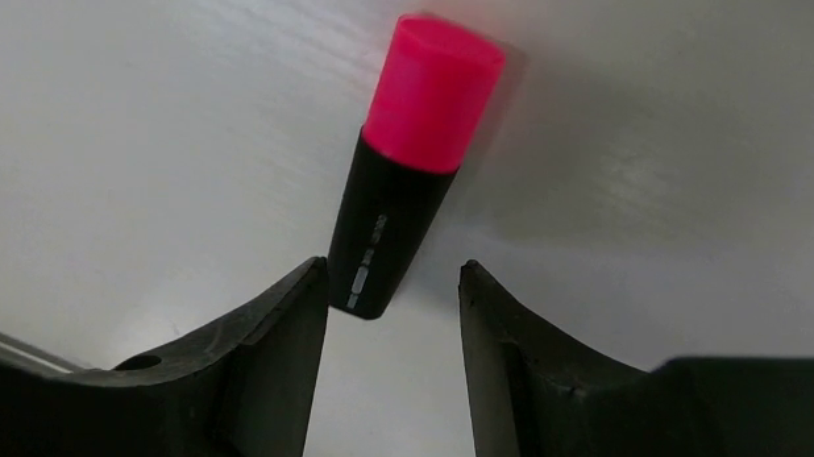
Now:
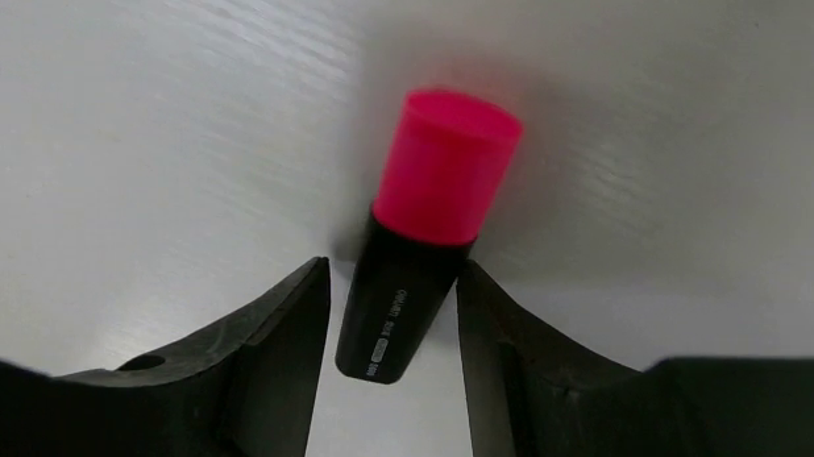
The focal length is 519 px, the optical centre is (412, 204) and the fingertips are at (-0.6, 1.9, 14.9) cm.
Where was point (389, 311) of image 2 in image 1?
[370, 238]
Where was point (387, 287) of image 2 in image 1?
[371, 214]
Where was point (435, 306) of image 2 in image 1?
[418, 238]
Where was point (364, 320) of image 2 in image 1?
[348, 249]
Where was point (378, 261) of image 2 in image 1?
[365, 186]
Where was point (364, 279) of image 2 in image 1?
[351, 205]
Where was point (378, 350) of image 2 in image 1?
[358, 280]
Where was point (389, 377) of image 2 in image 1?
[371, 312]
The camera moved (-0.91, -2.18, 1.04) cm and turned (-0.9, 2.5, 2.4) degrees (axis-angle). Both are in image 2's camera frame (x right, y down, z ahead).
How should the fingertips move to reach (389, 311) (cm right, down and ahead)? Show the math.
Same point in image 1: (370, 238)
Lens distortion: small
Corrected for the turn = (370, 238) rotated by (0.9, -2.5, -2.4) degrees = (348, 232)
Disparity in y = 232 - 311 = -79 px
Pixels from centre = 232 - 204 = 28 px
Depth = (focal length × move down - pixels from centre × move ahead) / disparity = (519 × (-2.18) - 28 × 1.04) / (-79) = (-1131.42 - 29.12) / (-79) = -1160.54 / (-79) = 14.7 cm
Right of the camera = (x - centre x) × depth / focal length = (389 - 412) × 14.7 / 519 = -0.7 cm
Down from the camera = (y - centre y) × depth / focal length = (311 - 204) × 14.7 / 519 = 3.0 cm
From the fingertips = (right, down, depth) - fingertips = (-0.7, 3.0, 14.7) - (-0.6, 1.9, 14.9) = (-0.1, 1.1, -0.2) cm
Between the fingers? yes
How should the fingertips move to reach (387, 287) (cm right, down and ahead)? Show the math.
Same point in image 1: (371, 214)
Lens distortion: small
Corrected for the turn = (371, 214) rotated by (0.9, -2.5, -2.4) degrees = (348, 208)
Disparity in y = 208 - 287 = -79 px
Pixels from centre = 208 - 204 = 4 px
Depth = (focal length × move down - pixels from centre × move ahead) / disparity = (519 × (-2.18) - 4 × 1.04) / (-79) = (-1131.42 - 4.16) / (-79) = -1135.58 / (-79) = 14.4 cm
Right of the camera = (x - centre x) × depth / focal length = (387 - 412) × 14.4 / 519 = -0.7 cm
Down from the camera = (y - centre y) × depth / focal length = (287 - 204) × 14.4 / 519 = 2.3 cm
From the fingertips = (right, down, depth) - fingertips = (-0.7, 2.3, 14.4) - (-0.6, 1.9, 14.9) = (-0.1, 0.4, -0.5) cm
Between the fingers? yes
